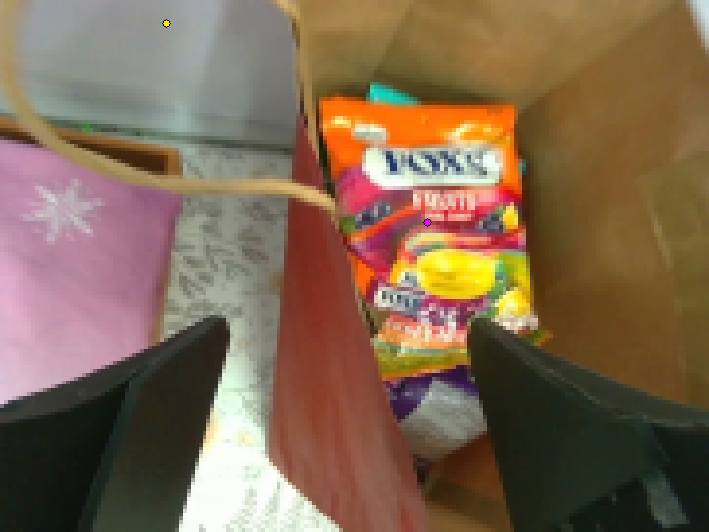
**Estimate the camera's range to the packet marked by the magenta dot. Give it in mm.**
258

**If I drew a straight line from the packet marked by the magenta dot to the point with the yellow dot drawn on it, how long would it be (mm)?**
204

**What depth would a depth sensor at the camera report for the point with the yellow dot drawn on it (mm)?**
266

